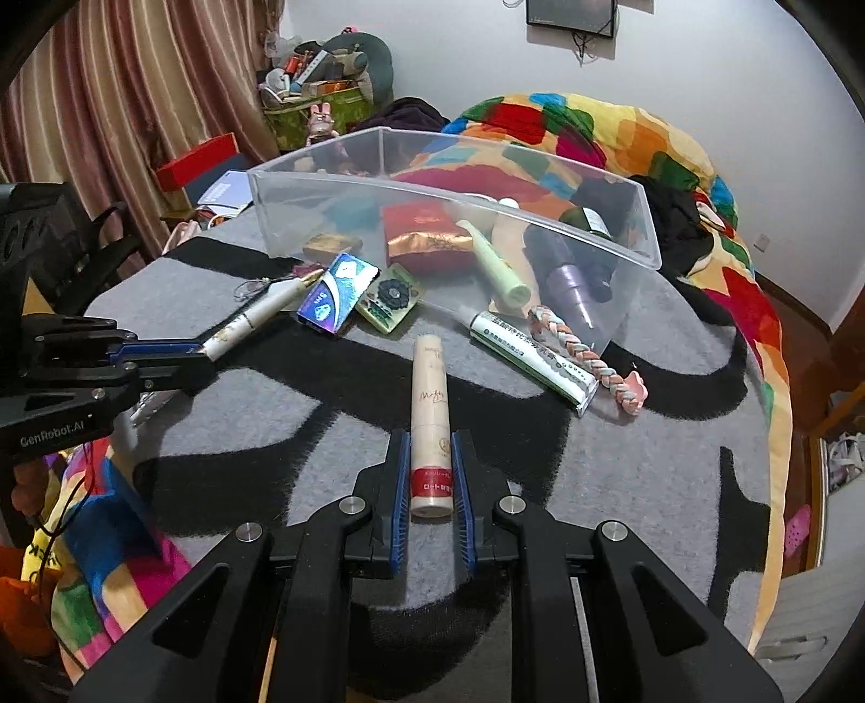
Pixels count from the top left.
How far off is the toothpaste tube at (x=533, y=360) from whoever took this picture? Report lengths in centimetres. 15.4 centimetres.
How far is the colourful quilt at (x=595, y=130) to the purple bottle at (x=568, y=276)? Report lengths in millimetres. ~789 millimetres
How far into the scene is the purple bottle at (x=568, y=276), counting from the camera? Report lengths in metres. The depth is 0.137 metres.
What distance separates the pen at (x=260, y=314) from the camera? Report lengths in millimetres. The pen at (x=260, y=314) sits about 169 millimetres away.
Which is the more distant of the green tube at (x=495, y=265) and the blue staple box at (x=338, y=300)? I'd go with the blue staple box.
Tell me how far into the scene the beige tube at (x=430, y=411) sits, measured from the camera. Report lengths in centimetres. Roughly 12.8 centimetres from the viewpoint.
